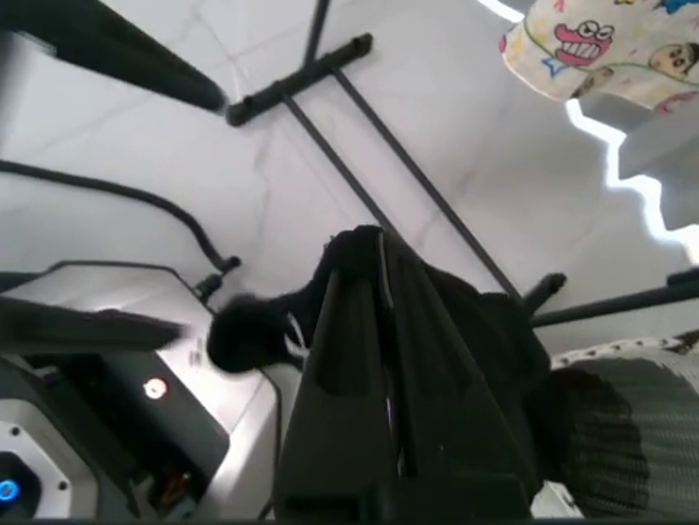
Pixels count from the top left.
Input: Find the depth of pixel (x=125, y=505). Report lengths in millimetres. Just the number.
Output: 401
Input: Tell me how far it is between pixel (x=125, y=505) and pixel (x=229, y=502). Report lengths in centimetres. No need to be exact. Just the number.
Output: 24
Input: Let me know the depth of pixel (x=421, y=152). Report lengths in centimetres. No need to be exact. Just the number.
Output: 110
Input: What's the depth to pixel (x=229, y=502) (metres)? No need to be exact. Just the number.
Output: 0.61
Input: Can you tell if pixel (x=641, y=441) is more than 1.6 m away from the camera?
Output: no
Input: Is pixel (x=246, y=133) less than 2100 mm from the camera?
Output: yes
